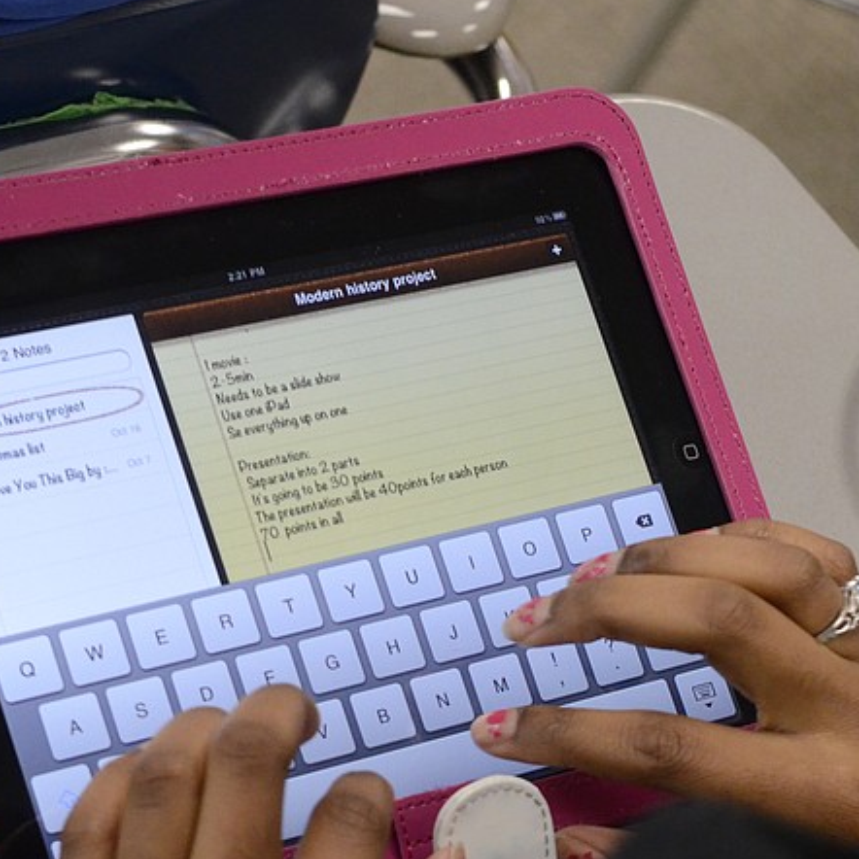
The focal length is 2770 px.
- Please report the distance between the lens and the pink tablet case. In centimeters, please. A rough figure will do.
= 73
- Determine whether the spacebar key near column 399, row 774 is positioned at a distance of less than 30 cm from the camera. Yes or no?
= No.
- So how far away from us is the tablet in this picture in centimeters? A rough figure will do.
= 72
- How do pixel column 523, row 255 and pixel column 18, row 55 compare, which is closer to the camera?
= pixel column 523, row 255
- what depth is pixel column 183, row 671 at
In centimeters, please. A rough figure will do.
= 70
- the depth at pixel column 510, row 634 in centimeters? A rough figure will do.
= 71
